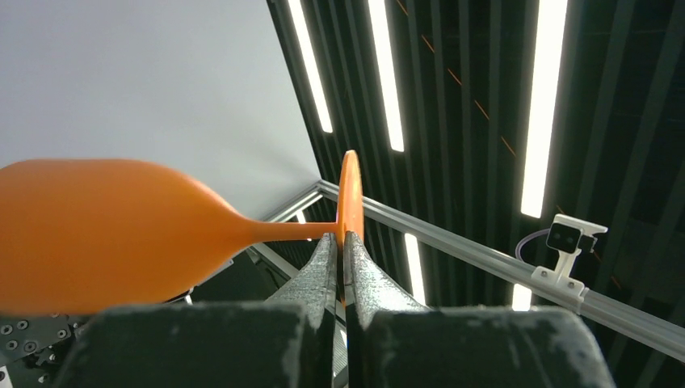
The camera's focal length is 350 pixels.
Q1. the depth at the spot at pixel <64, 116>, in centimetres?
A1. 56.3 centimetres

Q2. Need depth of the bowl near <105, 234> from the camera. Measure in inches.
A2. 5.4 inches

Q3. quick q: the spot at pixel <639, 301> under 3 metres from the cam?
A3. Yes

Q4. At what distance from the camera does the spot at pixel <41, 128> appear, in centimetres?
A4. 54.9 centimetres

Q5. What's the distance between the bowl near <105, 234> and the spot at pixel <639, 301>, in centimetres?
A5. 218.0 centimetres

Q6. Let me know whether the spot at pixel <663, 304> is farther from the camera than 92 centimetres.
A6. Yes

